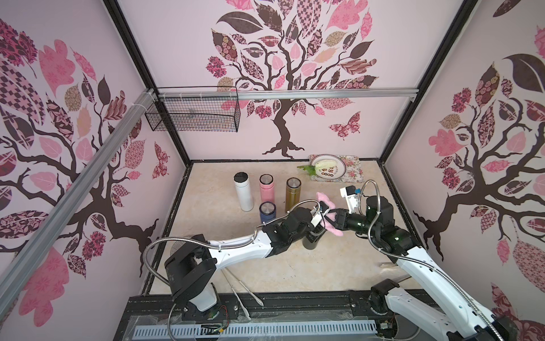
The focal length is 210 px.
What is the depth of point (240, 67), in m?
0.87
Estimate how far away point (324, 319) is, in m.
0.73
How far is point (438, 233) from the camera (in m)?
0.86
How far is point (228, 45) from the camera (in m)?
0.80
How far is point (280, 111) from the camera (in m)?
1.04
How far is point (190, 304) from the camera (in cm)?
75.7
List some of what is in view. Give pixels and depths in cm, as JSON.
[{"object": "floral rectangular tray", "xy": [353, 173], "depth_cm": 117.5}, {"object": "white thermos black lid", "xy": [241, 180], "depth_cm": 84.8}, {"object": "white slotted cable duct", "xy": [366, 326], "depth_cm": 71.6}, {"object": "black base rail", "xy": [140, 310], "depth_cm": 75.9}, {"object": "horizontal aluminium back bar", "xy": [163, 95], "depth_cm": 91.7}, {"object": "metal tongs", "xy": [257, 299], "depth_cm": 74.6}]
